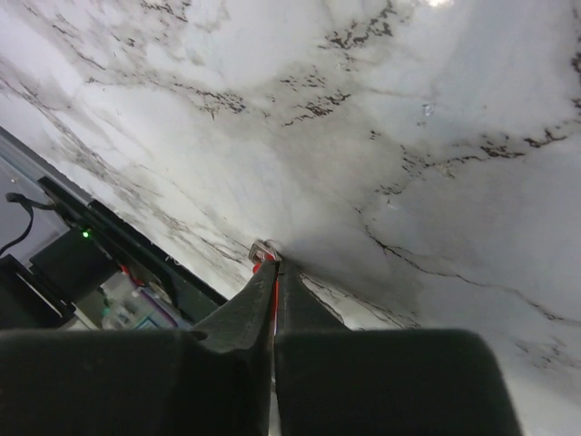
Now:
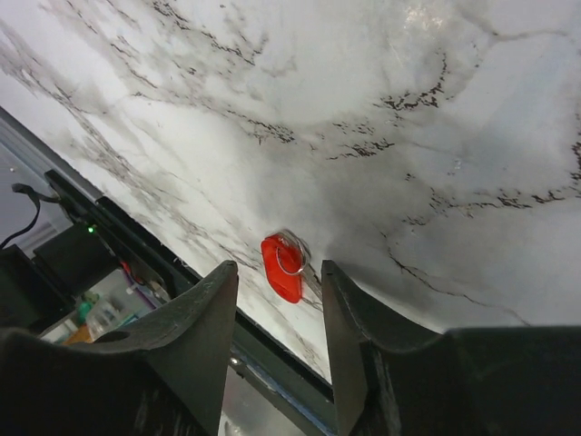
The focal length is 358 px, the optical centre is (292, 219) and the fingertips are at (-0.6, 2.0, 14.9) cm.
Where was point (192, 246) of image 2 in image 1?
[178, 243]
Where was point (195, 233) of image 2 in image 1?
[178, 229]
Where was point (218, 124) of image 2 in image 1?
[169, 102]
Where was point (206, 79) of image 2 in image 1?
[146, 49]
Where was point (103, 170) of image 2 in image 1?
[85, 170]
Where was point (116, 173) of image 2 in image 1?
[96, 172]
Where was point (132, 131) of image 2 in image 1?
[97, 123]
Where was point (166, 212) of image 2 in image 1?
[148, 208]
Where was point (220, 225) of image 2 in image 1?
[197, 217]
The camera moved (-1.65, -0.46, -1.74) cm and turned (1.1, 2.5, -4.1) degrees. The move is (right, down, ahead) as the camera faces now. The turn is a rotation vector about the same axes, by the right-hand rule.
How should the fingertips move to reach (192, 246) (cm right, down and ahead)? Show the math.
Same point in image 1: (178, 243)
Lens distortion: small
Corrected for the turn = (178, 243) rotated by (-1.1, -2.5, 4.1) degrees = (159, 241)
Parallax in x = 159 - 192 = -33 px
Pixels from centre = 159 - 292 = -133 px
Depth = (focal length * move right - pixels from centre * move ahead) / parallax = (358 * (-1.65) - (-133) * (-1.74)) / (-33) = (-590.7 - 231.42) / (-33) = -822.12 / (-33) = 24.9 cm
Right of the camera = (x - centre x) * depth / focal length = (192 - 292) * 24.9 / 358 = -7.0 cm
Down from the camera = (y - centre y) * depth / focal length = (246 - 219) * 24.9 / 358 = 1.9 cm
From the fingertips = (right, down, depth) - fingertips = (-7.0, 1.9, 24.9) - (-0.6, 2.0, 14.9) = (-6.4, -0.1, 10.0) cm
Between the fingers? no
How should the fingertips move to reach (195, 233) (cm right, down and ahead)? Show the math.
Same point in image 1: (178, 229)
Lens distortion: small
Corrected for the turn = (178, 229) rotated by (-1.1, -2.5, 4.1) degrees = (160, 227)
Parallax in x = 160 - 195 = -35 px
Pixels from centre = 160 - 292 = -132 px
Depth = (focal length * move right - pixels from centre * move ahead) / parallax = (358 * (-1.65) - (-132) * (-1.74)) / (-35) = (-590.7 - 229.68) / (-35) = -820.38 / (-35) = 23.4 cm
Right of the camera = (x - centre x) * depth / focal length = (195 - 292) * 23.4 / 358 = -6.3 cm
Down from the camera = (y - centre y) * depth / focal length = (233 - 219) * 23.4 / 358 = 0.9 cm
From the fingertips = (right, down, depth) - fingertips = (-6.3, 0.9, 23.4) - (-0.6, 2.0, 14.9) = (-5.7, -1.1, 8.5) cm
Between the fingers? no
